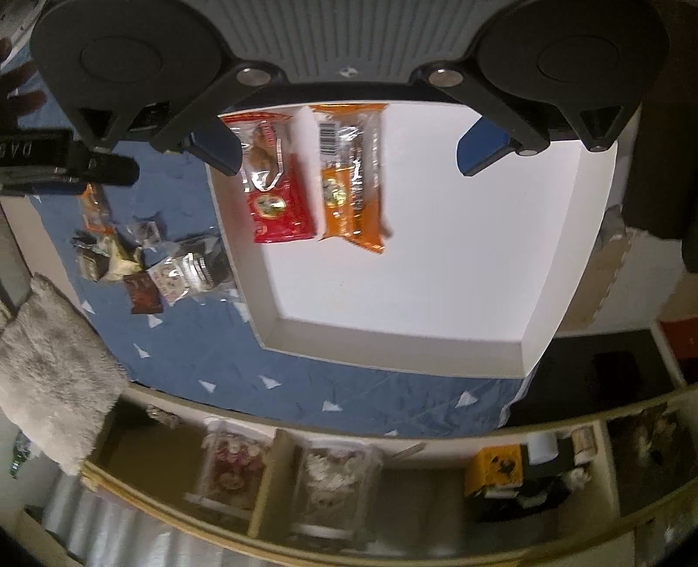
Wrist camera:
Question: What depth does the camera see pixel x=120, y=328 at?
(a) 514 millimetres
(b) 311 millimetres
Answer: a

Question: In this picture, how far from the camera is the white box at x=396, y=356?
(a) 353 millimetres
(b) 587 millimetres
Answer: a

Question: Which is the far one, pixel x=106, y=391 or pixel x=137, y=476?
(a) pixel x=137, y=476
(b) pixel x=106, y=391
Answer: a

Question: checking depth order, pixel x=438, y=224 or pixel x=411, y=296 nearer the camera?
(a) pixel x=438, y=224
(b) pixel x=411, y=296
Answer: a

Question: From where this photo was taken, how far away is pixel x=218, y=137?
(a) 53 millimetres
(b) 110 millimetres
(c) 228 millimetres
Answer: b

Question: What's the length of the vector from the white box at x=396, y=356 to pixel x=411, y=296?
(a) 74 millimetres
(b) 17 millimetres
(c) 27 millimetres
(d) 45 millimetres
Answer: a

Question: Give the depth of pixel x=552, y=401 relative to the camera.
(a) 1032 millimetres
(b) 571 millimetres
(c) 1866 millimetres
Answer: b

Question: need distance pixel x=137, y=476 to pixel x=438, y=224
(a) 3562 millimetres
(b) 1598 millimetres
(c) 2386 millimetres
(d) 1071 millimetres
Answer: d

